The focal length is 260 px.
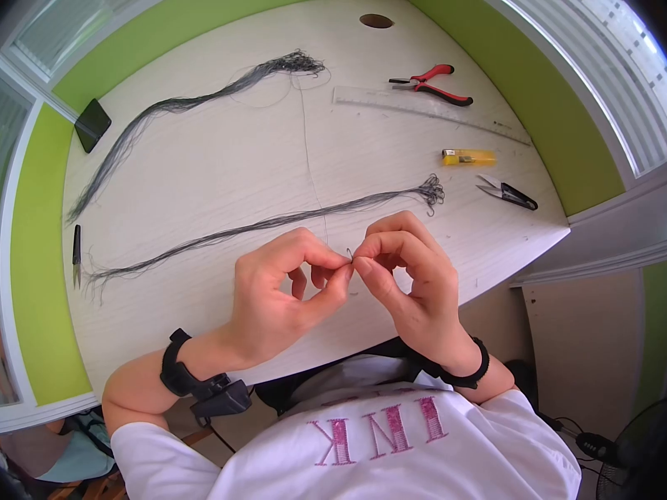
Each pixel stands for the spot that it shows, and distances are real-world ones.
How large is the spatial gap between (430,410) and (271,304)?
18.2 cm

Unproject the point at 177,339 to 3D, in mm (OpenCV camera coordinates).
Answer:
(-158, 92, 214)

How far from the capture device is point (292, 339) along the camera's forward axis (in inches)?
6.94

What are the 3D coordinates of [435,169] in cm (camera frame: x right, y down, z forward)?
(12.1, -9.3, 27.4)

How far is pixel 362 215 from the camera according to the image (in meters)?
0.265

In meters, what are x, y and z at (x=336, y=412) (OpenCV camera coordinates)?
(0.005, 0.171, 0.230)

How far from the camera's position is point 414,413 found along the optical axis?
20.3cm

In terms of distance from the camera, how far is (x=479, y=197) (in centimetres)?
26.8

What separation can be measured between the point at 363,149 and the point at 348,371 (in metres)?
0.319

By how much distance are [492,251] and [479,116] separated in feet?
0.640

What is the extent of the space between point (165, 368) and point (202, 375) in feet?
0.121

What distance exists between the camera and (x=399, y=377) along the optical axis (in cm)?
35.3

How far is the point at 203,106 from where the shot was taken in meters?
0.287

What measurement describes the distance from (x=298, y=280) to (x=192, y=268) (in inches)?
5.27

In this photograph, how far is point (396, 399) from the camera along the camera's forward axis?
230 mm

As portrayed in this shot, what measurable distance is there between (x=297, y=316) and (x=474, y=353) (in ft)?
0.629

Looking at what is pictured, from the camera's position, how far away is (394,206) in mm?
267

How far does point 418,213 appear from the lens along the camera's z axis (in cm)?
26.6
